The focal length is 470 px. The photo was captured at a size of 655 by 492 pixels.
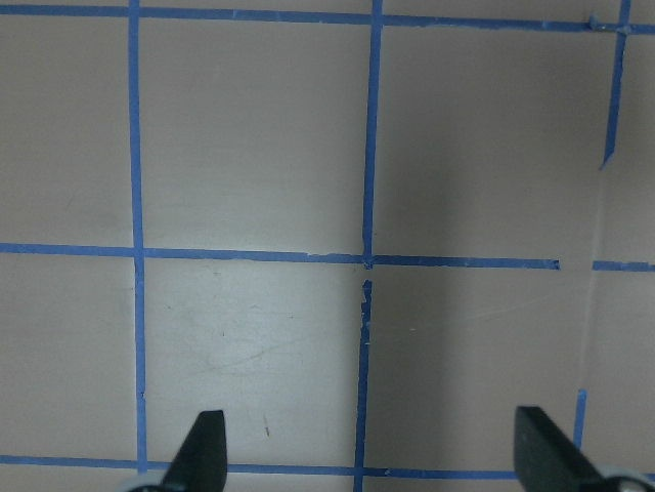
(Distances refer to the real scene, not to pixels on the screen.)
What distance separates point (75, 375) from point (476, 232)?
1.499 feet

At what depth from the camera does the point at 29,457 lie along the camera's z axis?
1.730 feet

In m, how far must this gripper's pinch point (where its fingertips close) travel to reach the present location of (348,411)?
0.381

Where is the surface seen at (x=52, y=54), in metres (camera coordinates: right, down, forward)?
(-0.277, -0.192, 0.471)

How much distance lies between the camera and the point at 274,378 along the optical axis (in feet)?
1.692

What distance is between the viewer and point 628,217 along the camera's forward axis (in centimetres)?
49.4

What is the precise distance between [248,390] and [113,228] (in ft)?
0.733

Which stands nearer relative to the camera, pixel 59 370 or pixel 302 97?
pixel 302 97

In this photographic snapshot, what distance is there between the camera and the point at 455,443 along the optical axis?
52.6 cm

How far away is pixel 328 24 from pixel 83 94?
25.5cm

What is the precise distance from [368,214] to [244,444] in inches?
11.33

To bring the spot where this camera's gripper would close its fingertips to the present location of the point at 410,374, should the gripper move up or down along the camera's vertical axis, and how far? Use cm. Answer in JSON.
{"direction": "down", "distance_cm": 8.0}

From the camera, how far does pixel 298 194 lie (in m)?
0.489

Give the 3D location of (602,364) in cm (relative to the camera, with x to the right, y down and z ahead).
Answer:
(29.5, 12.6, 51.4)

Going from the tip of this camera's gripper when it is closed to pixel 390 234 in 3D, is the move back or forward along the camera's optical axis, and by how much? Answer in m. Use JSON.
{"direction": "forward", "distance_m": 0.335}

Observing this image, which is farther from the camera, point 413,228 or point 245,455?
point 245,455

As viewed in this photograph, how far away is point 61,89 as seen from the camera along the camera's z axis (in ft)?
1.560

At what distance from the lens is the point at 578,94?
18.79 inches

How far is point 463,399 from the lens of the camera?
51.9 centimetres

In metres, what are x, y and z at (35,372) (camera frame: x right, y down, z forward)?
(-0.321, 0.135, 0.514)

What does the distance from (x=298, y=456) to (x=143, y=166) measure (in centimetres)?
35.4

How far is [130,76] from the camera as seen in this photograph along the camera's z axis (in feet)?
1.555

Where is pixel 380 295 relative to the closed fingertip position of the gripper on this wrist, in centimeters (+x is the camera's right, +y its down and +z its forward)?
(4.1, -0.7, 34.4)

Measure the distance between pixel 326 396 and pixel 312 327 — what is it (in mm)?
79
